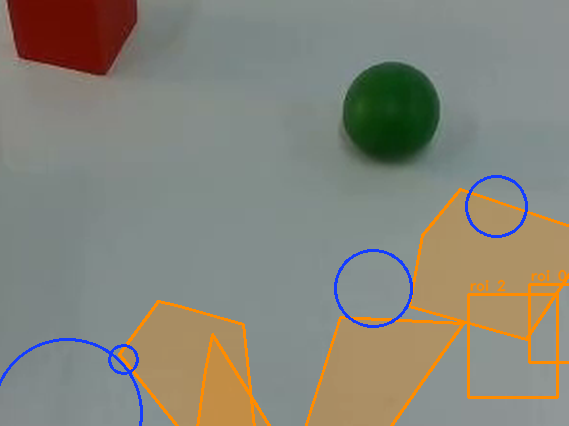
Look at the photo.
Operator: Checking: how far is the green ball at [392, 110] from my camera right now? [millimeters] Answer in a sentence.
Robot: It's about 520 mm away.
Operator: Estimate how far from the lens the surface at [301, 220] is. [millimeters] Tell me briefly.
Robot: Looks like 516 mm.
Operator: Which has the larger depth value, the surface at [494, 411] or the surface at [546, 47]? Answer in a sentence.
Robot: The surface at [546, 47] is further away.
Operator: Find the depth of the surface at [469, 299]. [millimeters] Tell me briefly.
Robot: About 487 mm from the camera.
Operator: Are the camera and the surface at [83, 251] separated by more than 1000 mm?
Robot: No.
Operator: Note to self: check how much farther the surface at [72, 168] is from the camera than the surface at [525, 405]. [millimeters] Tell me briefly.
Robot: Roughly 84 mm farther from the camera.
